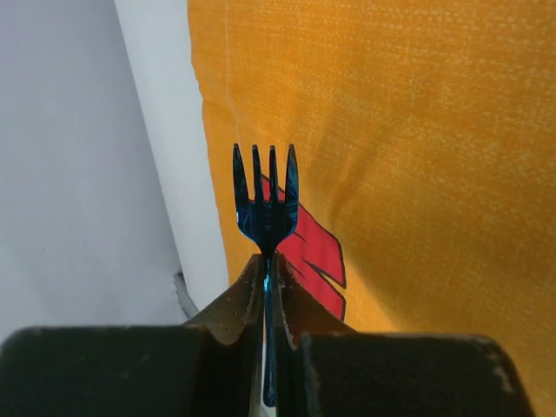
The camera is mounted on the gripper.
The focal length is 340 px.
Measured from the camera, is the surface at x=407, y=18 farther than the surface at x=385, y=215? Answer yes or no. -> No
distance from camera to the surface at x=430, y=371? -> 3.1 cm
Compare the depth of the surface at x=545, y=177 and the surface at x=347, y=65; which is closer to the camera? -> The surface at x=545, y=177
depth from camera for the surface at x=181, y=152 -> 31.5 cm
depth of the surface at x=418, y=67 -> 9.2 cm
Compute the norm of the vector from the surface at x=545, y=177 to the surface at x=407, y=18. -> 5.3 cm
